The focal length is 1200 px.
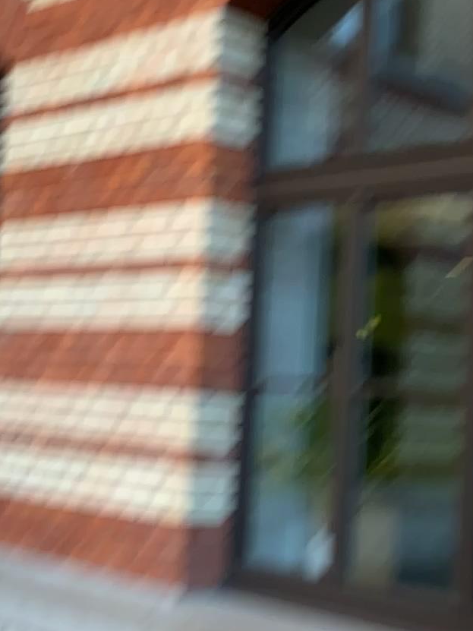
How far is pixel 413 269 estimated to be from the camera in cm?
431

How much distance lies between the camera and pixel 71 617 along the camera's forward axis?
16.3ft

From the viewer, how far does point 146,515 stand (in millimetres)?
4869

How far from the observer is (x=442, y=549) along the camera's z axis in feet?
13.8

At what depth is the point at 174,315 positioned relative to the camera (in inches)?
193

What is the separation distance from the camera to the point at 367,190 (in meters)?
4.54

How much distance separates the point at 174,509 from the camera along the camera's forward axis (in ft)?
15.9

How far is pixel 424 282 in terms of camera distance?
424 cm

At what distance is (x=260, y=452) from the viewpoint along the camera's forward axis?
4801mm
